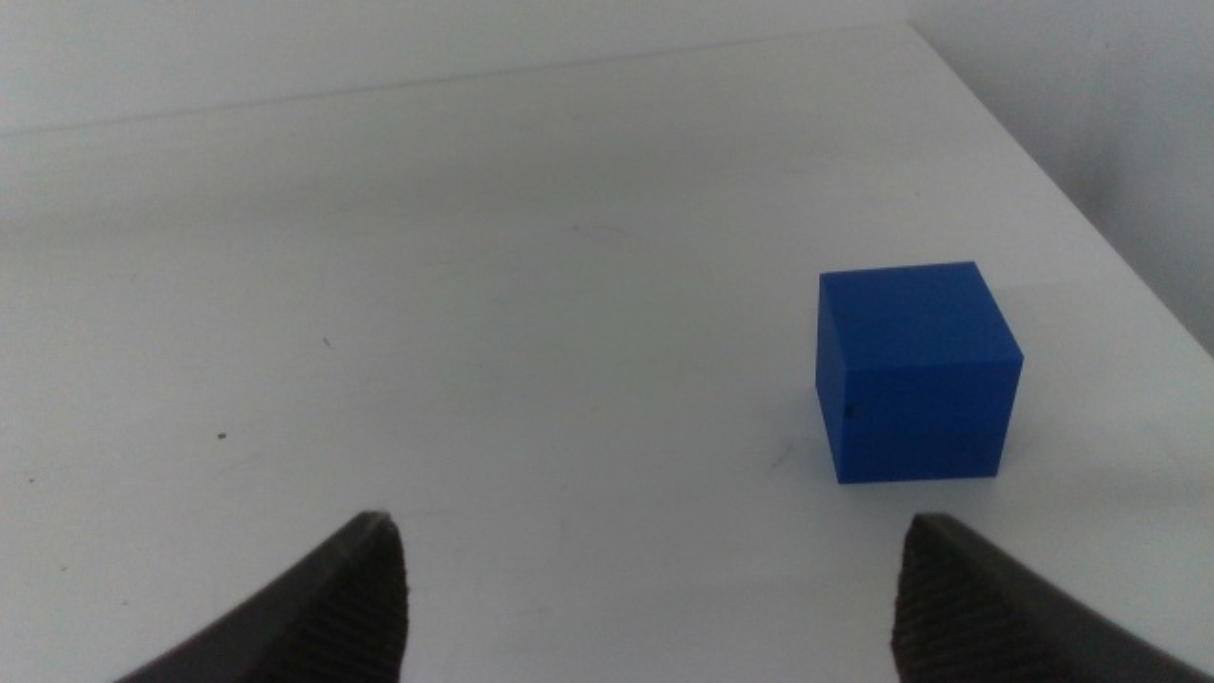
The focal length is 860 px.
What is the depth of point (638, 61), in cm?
59.9
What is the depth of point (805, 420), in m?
0.312
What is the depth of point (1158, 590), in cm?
24.3
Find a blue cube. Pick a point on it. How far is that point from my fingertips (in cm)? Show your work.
Where the fingertips would meet: at (655, 568), depth ≈ 11.9 cm
Blue cube: at (917, 370), depth ≈ 25.5 cm
Ahead = object depth - fingertip depth = 25.5 - 11.9 = 13.6 cm
Right of the fingertips ≈ 8.5 cm
Down from the fingertips ≈ -2.2 cm
Total distance = sqrt(ahead^2 + right^2 + down^2) = sqrt(13.6^2 + 8.5^2 + (-2.2)^2) = 16.2 cm
